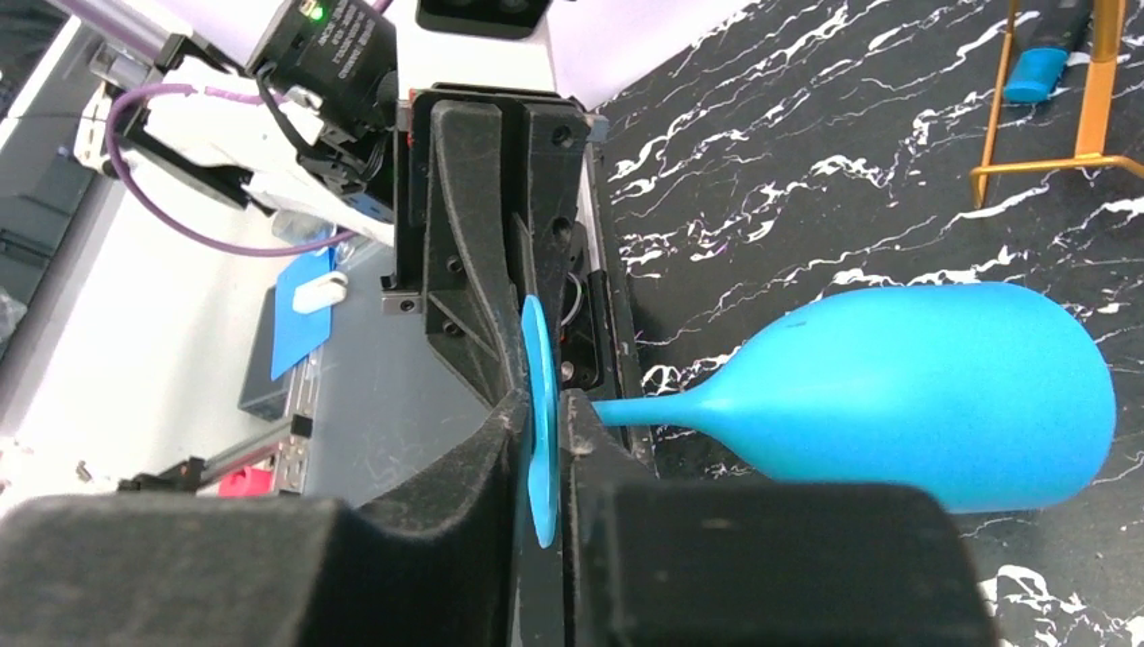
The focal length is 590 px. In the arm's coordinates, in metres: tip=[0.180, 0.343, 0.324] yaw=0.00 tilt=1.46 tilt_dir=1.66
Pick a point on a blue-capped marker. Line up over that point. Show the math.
Blue-capped marker: pixel (1035, 90)
Going straight down, the gripper lands at: (851, 564)
Gap right in the picture ≈ 0.194 m
Gap up in the picture ≈ 0.273 m
Picture right, in the arm's axes = (cos(yaw), sin(yaw)) = (cos(0.00), sin(0.00)) = (1.000, 0.000)
Picture up, in the arm's axes = (-sin(yaw), cos(yaw)) = (0.000, 1.000)
Move = gap right × picture right + gap up × picture up = 0.194 × (1.000, 0.000) + 0.273 × (0.000, 1.000) = (0.194, 0.273) m
Target = tip + move = (0.180, 0.343) + (0.194, 0.273) = (0.374, 0.616) m
Distance to move = √(0.194² + 0.273²) = 0.335 m
Lined up to begin with (within 0.02 m)? 0.335 ≥ 0.02, so no
